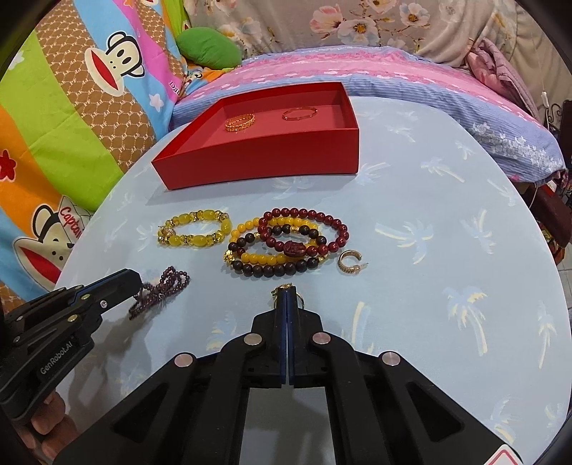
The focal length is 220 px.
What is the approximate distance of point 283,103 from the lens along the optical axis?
1.190ft

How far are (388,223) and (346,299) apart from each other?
0.075 m

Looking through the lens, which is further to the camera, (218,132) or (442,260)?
(218,132)

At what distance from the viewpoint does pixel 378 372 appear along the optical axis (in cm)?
6.2

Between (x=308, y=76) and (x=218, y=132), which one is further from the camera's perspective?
(x=308, y=76)

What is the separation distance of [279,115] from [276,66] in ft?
1.544

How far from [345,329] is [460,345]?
0.082 meters

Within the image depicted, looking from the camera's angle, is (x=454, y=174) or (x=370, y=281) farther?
(x=454, y=174)

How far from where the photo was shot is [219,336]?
0.137m

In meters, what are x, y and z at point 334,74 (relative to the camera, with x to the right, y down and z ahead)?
(0.116, -0.412, 0.428)

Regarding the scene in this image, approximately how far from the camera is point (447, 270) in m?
0.132

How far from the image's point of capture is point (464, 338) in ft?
0.325

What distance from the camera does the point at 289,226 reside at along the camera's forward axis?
0.574ft

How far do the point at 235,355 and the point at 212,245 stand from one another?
5.22 inches

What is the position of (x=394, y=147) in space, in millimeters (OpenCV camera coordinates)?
(132, -115, 234)

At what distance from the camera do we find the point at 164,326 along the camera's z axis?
146 mm

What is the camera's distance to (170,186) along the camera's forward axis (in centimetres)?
25.4
